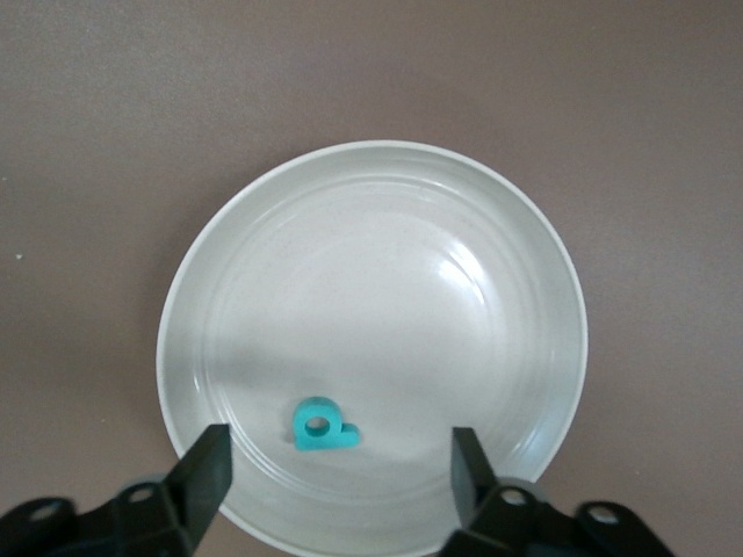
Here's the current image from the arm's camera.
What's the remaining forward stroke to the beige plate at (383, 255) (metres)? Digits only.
0.063

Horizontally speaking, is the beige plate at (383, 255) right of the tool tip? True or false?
True

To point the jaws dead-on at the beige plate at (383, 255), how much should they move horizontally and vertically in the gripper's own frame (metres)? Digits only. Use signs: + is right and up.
[0.016, 0.065]

